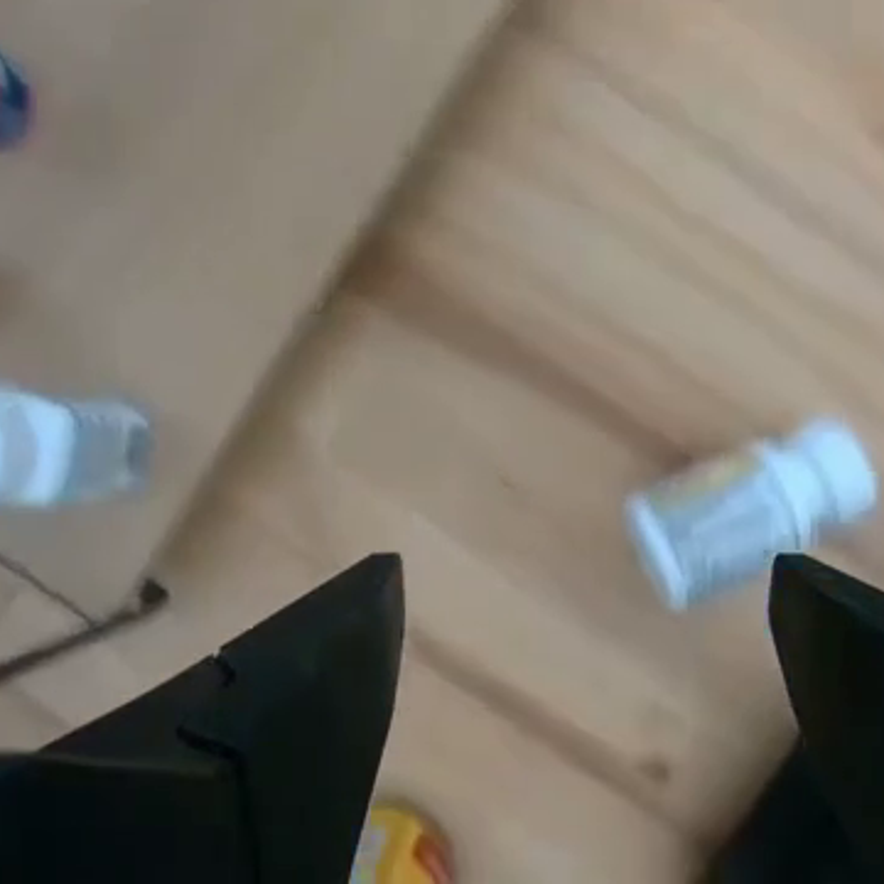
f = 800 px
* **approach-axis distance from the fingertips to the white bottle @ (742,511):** 0.189 meters
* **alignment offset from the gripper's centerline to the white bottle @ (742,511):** right 0.076 meters, then down 0.077 meters
